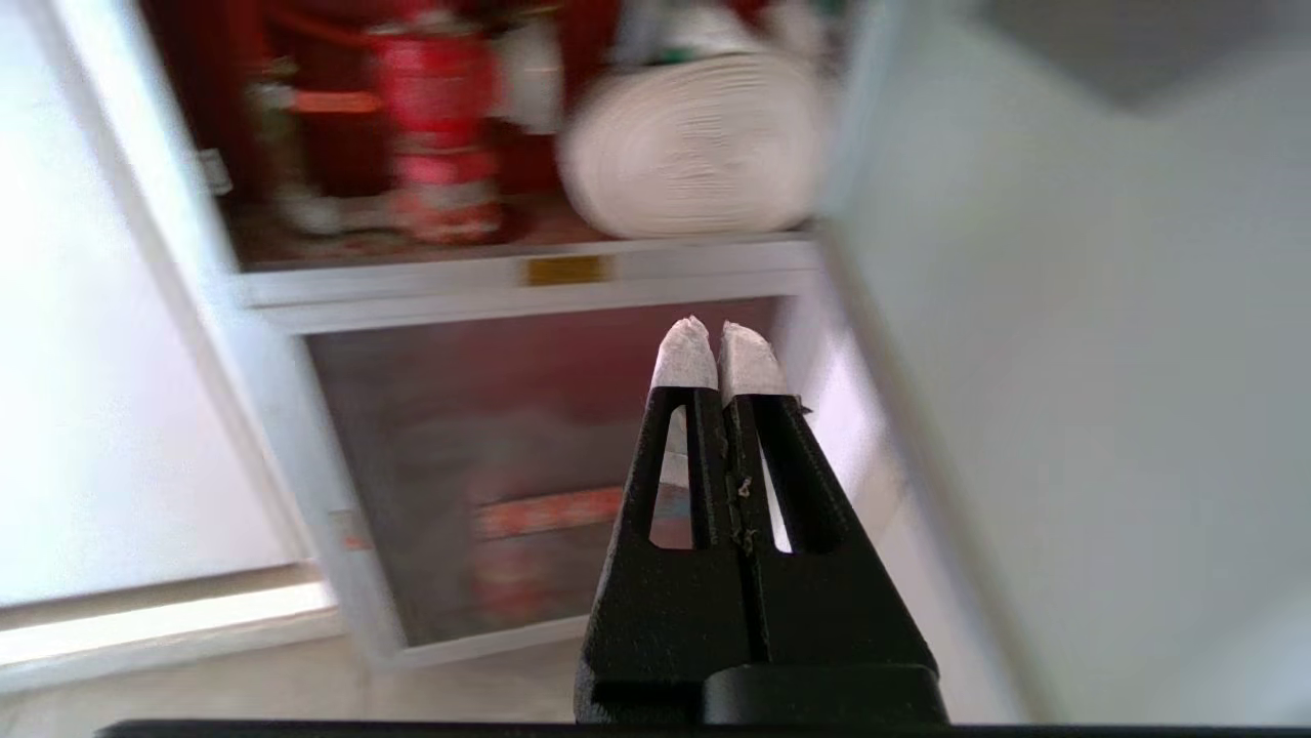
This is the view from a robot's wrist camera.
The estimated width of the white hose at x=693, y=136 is 170 mm.
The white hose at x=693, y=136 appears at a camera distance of 663 mm.
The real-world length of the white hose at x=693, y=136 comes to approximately 269 mm.
